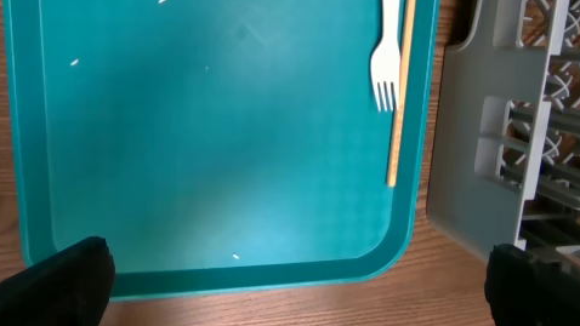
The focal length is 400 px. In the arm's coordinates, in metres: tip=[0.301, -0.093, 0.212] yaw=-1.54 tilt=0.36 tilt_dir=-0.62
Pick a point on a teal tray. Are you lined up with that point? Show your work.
Teal tray: pixel (200, 130)
Spot straight below the gripper: (235, 116)
Offset right in the picture ~ -0.026 m
Offset up in the picture ~ -0.010 m
Picture right, in the arm's axes = (cos(yaw), sin(yaw)) = (cos(-1.54), sin(-1.54)) = (0.031, -1.000)
Picture up, in the arm's axes = (-sin(yaw), cos(yaw)) = (1.000, 0.031)
Move = offset right * picture right + offset up * picture up = -0.026 * (0.031, -1.000) + (-0.010) * (1.000, 0.031) = (-0.011, 0.026) m
Goal = tip + move = (0.301, -0.093) + (-0.011, 0.026) = (0.290, -0.067) m
Length of the move = sqrt((-0.011)**2 + 0.026**2) = 0.028 m
Lined up (within 0.02 m)? 0.028 >= 0.02, so no
